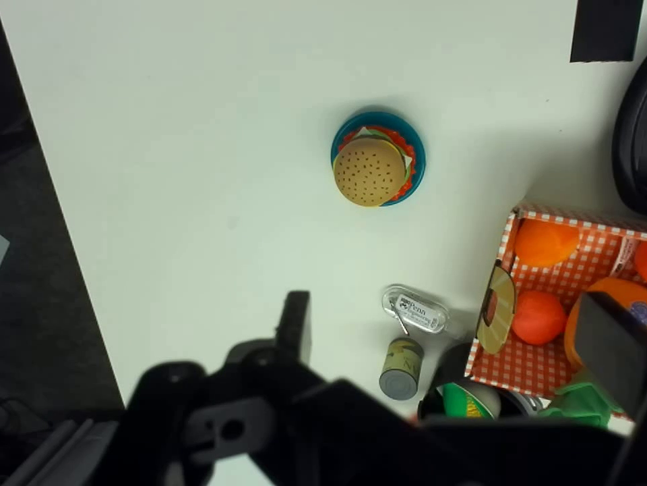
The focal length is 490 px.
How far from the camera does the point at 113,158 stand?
611 mm

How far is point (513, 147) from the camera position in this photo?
0.469 meters

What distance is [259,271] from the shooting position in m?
0.622

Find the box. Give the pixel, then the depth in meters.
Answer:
(519,378), 0.471 meters

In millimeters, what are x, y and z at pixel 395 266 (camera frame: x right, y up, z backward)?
(83, -27, -562)

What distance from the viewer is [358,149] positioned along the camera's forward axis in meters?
0.453

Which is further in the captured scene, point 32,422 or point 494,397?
point 32,422

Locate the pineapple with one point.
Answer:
(629, 294)

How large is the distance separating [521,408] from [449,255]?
17.1 cm

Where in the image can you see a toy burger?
(372,173)

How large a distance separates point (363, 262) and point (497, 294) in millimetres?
186

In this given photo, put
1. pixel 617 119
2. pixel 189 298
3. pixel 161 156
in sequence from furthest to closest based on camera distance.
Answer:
pixel 189 298
pixel 161 156
pixel 617 119

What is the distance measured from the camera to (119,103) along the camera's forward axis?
1.891ft

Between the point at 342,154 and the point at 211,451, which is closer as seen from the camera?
the point at 211,451

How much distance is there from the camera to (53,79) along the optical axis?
1.930ft

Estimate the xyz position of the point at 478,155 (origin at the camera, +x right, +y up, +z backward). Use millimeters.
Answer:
(153, 86, -482)

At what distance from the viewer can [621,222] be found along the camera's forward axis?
44.3 cm

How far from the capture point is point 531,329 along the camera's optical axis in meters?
0.482

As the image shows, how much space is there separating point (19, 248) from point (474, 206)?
1.911m

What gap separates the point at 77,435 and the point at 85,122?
6.238 ft
